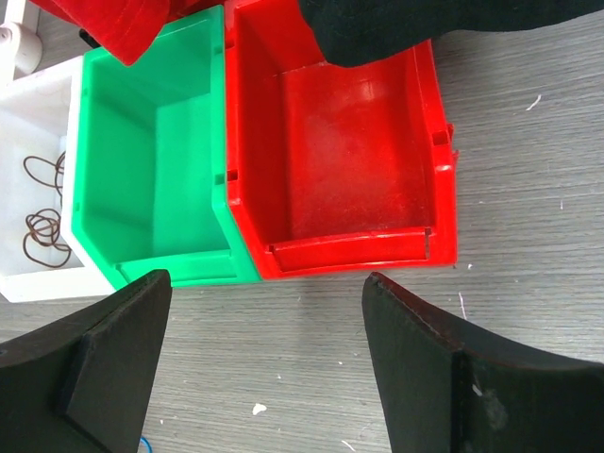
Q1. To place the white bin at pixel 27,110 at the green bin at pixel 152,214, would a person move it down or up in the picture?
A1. down

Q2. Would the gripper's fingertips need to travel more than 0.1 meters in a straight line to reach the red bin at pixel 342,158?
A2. yes

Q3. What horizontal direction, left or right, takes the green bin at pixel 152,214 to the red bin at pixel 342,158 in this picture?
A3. right

